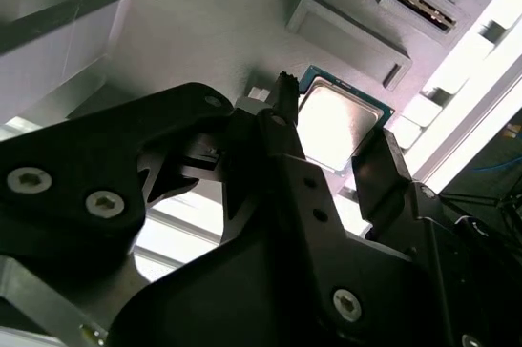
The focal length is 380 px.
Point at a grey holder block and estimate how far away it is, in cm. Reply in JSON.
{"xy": [319, 23], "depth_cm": 16.6}
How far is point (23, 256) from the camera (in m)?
0.062
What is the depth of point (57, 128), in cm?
7.7
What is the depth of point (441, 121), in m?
0.212
